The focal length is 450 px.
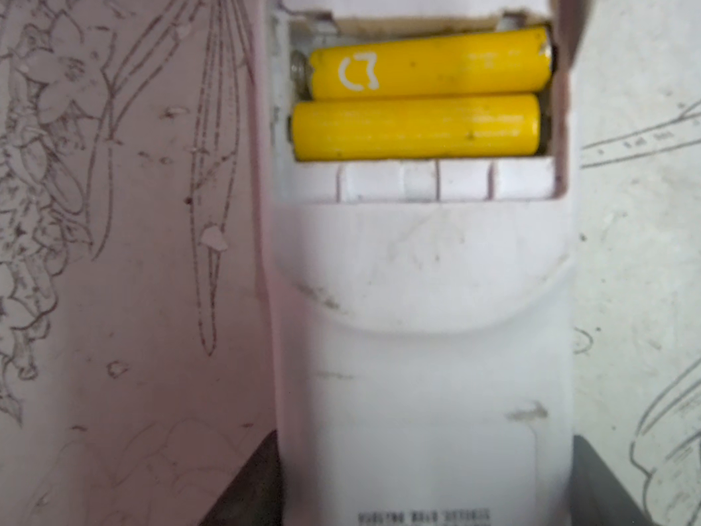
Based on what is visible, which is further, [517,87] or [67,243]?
[67,243]

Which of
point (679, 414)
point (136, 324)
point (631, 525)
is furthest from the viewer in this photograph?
point (136, 324)

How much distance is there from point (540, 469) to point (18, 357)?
0.117 metres

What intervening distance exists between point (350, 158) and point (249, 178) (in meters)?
0.029

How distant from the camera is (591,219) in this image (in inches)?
3.36

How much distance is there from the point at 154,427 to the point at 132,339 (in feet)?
0.064

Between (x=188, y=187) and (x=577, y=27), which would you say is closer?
(x=577, y=27)

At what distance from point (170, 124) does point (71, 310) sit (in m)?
0.046

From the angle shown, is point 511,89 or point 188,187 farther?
point 188,187

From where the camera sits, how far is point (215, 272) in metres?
0.105

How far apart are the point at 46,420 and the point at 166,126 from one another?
0.071 m

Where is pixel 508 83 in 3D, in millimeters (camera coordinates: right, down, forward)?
(27, -29, 72)

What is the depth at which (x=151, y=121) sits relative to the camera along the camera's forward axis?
0.102 m

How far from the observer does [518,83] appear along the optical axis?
0.072 metres

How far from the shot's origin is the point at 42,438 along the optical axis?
12.3cm

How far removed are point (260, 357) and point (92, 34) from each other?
74 millimetres

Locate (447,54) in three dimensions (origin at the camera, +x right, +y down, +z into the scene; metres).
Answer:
(0.017, -0.034, 0.072)

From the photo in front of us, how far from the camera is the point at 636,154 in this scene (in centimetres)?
8.1

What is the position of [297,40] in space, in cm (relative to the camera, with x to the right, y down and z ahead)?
(-0.9, -3.7, 7.9)

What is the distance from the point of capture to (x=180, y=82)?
99mm

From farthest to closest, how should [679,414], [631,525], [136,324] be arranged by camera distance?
1. [136,324]
2. [679,414]
3. [631,525]

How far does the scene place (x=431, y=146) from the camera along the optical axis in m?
0.075

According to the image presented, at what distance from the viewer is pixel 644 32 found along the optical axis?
0.076 meters
